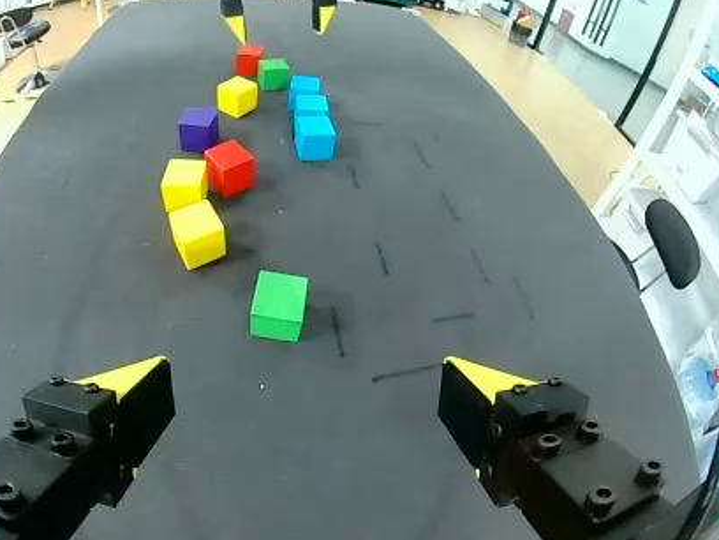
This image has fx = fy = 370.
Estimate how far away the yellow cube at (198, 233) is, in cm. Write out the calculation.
Real size ≈ 3.9 cm
Endpoints: (188, 207), (209, 261)
Apparent size = √((209 - 188)² + (261 - 207)²) = 58 px
Depth = focal length × real size / apparent size = 370 × 3.9 / 58 = 24.9 cm
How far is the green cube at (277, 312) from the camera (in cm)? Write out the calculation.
Real size ≈ 4.1 cm
Endpoints: (273, 339), (284, 273)
Apparent size = √((284 - 273)² + (339 - 273)²) = 67 px
Depth = focal length × real size / apparent size = 370 × 4.1 / 67 = 22.6 cm
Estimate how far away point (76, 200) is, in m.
0.272
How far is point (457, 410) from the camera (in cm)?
8.8
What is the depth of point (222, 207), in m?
0.288
